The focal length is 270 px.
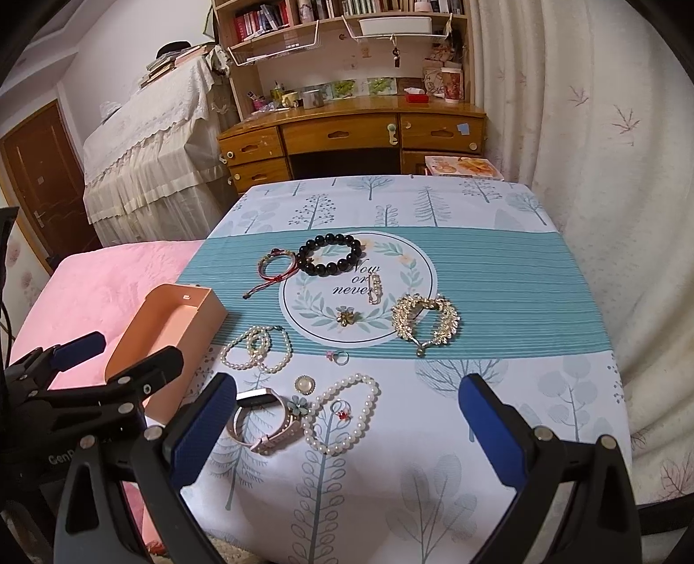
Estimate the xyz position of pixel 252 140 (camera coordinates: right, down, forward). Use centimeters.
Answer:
(-42.7, -64.6, 106.2)

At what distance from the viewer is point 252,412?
0.237 meters

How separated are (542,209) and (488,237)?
0.186 m

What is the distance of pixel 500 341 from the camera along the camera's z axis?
0.252 metres

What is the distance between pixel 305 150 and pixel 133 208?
118.6cm

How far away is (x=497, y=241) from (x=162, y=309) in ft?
1.713

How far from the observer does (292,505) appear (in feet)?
0.553

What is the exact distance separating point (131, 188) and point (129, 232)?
36.7cm

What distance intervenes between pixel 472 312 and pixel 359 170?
1.015 metres

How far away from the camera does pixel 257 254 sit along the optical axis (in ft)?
1.378

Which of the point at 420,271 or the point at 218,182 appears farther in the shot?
the point at 218,182

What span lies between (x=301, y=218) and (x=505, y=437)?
0.461 m

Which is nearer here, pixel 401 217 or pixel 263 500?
pixel 263 500

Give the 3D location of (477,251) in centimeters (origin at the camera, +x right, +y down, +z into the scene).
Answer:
(18.6, -4.5, 35.4)

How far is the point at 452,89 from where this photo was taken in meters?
0.910

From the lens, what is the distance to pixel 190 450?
0.206 ft

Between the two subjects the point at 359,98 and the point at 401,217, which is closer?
the point at 401,217

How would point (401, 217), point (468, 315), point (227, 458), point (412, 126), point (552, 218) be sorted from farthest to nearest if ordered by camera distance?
point (412, 126)
point (552, 218)
point (401, 217)
point (468, 315)
point (227, 458)

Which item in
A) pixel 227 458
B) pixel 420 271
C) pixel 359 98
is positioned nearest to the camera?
pixel 227 458

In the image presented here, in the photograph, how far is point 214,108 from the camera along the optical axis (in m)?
1.072

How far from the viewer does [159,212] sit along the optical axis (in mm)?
1299

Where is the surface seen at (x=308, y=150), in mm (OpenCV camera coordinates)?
(-167, -571, 1073)

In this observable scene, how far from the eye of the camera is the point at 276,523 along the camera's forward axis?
0.512ft
